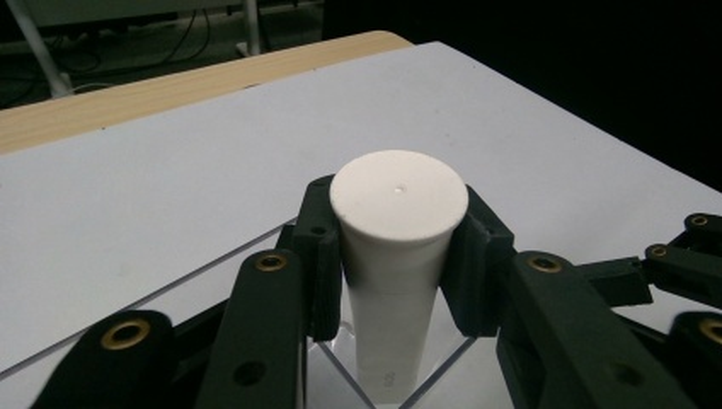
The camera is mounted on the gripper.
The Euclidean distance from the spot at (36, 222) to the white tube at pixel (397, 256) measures 25 cm.
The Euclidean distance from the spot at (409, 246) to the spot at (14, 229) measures 26 cm.
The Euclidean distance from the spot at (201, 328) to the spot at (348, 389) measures 13 cm.
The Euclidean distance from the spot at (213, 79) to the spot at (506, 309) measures 40 cm.
